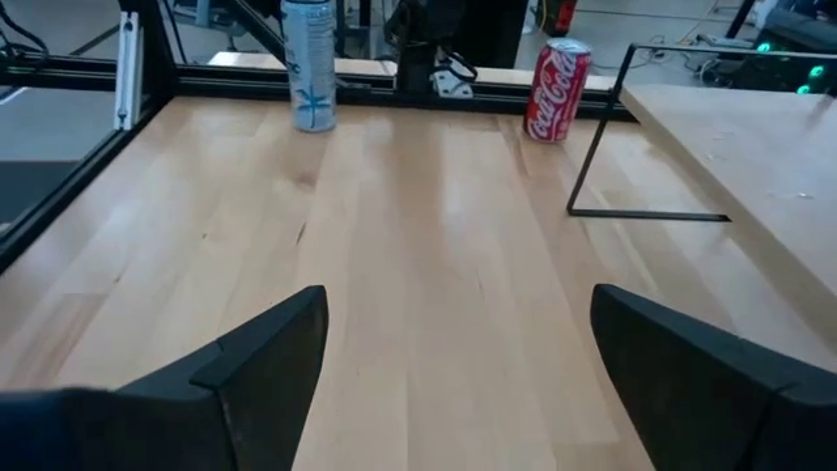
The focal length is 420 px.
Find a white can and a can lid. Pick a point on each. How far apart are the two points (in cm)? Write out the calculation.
White can: pixel (309, 50), depth ≈ 48.4 cm
Can lid: pixel (568, 45), depth ≈ 51.1 cm
Offset in the image plane ≈ 30.9 cm
Depth offset = 51.1 - 48.4 = 2.7 cm
Total distance = √(offset in the image plane² + depth offset²) = √(30.9² + 2.7²) = 31.0 cm
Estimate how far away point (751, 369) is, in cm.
6.3
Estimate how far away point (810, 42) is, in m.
2.798
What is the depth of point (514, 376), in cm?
30.5
